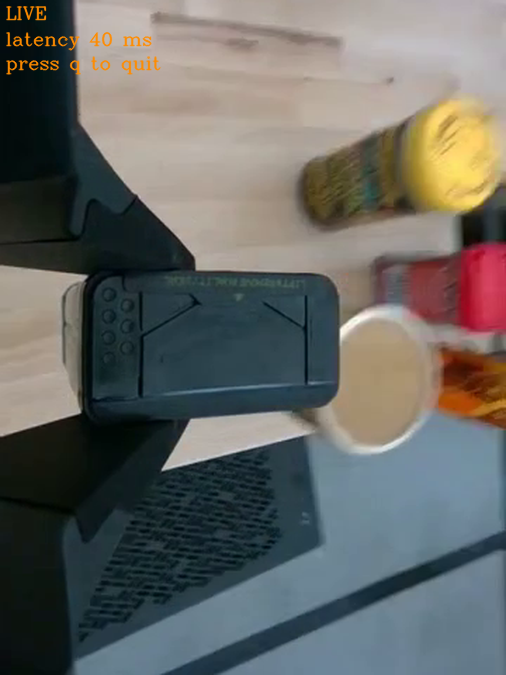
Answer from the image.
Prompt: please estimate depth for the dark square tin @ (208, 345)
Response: about 0.092 m

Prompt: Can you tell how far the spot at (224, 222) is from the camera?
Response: about 0.263 m

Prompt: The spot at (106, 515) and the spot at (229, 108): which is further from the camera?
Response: the spot at (229, 108)

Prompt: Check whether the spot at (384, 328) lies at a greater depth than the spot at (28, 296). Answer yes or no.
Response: no

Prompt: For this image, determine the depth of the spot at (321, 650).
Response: about 1.474 m

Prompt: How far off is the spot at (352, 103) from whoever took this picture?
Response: about 0.452 m

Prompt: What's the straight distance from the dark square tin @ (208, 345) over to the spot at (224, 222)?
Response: about 0.185 m

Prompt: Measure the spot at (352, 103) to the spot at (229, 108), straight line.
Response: about 0.138 m

